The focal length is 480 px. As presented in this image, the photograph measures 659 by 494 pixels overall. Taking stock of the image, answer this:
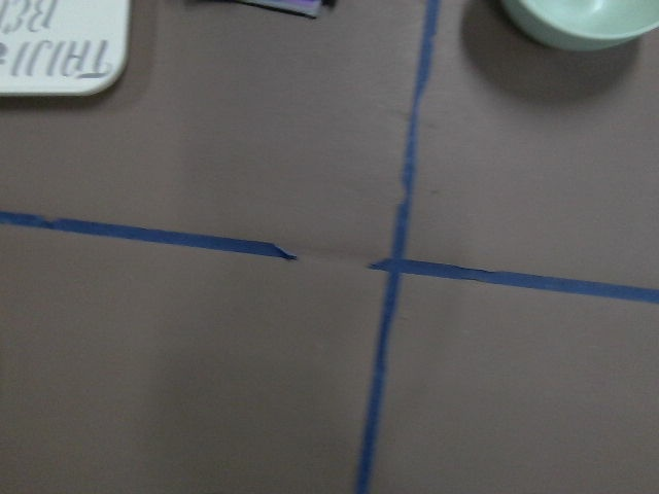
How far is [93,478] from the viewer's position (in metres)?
0.340

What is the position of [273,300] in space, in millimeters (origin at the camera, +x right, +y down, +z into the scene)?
(-42, 40, 347)

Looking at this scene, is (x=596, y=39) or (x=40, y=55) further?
(x=40, y=55)

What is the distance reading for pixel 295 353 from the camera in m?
0.343

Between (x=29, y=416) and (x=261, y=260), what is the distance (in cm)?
20.3

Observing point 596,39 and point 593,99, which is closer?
point 596,39

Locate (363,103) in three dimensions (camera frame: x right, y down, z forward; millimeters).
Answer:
(25, -107, 358)

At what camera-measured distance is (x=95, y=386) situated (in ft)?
1.134

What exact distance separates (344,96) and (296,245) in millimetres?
118

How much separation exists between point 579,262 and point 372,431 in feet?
0.627

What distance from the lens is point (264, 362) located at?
1.127ft

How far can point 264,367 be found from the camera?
343 mm

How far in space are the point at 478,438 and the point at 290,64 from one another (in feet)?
1.005

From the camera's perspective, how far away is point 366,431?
337mm

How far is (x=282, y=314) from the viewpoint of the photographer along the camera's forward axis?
0.346 metres

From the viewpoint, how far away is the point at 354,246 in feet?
1.144

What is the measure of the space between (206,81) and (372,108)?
128 millimetres

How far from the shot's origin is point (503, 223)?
0.346 m

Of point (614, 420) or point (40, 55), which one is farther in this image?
point (40, 55)

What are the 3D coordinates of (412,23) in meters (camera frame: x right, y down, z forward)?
(0.062, -0.169, 0.362)

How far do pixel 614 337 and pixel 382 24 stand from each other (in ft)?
0.936
